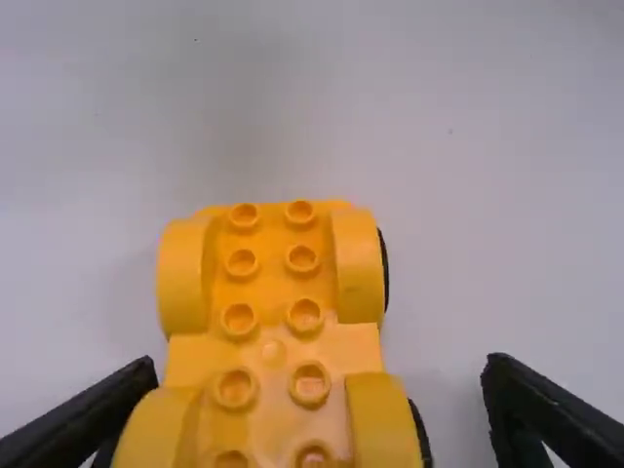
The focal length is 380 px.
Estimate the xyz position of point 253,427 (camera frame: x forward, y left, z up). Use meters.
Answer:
(0.078, 0.014, -0.039)

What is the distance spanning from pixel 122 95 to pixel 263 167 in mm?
91

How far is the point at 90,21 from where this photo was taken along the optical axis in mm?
233

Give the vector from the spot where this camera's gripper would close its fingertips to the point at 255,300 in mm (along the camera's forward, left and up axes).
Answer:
(1, 17, 19)

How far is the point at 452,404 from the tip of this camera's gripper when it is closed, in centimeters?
3.9

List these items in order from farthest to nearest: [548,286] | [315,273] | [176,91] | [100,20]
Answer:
1. [100,20]
2. [176,91]
3. [548,286]
4. [315,273]

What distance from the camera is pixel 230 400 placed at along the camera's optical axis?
0.081 m

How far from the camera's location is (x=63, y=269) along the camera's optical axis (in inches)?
5.12

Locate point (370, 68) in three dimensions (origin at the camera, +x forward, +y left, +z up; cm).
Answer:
(20.2, -2.7, 9.0)

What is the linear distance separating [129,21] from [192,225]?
0.672 ft

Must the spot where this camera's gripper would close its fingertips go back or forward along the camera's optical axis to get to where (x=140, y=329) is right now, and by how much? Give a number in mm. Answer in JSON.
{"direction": "forward", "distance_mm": 23}

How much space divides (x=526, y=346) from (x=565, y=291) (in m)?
0.027

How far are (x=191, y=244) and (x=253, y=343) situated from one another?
0.095 ft

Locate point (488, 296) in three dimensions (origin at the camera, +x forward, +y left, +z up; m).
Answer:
(0.124, -0.055, -0.019)

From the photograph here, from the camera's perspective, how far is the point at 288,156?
16.2 cm

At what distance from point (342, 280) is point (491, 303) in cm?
6.0

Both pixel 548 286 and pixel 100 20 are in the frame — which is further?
pixel 100 20

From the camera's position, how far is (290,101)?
0.185 metres

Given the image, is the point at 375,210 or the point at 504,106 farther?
the point at 504,106

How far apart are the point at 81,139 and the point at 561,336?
20.3 centimetres

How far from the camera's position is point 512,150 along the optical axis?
164 mm

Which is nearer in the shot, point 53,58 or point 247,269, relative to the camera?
point 247,269

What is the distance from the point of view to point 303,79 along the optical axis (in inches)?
7.72

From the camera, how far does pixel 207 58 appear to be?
0.208 meters

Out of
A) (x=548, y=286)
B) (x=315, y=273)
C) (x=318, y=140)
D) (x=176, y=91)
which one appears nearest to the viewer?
(x=315, y=273)

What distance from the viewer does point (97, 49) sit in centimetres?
21.5

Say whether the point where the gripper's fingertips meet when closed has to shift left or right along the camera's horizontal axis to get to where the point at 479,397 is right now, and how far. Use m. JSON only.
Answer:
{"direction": "right", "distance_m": 0.044}
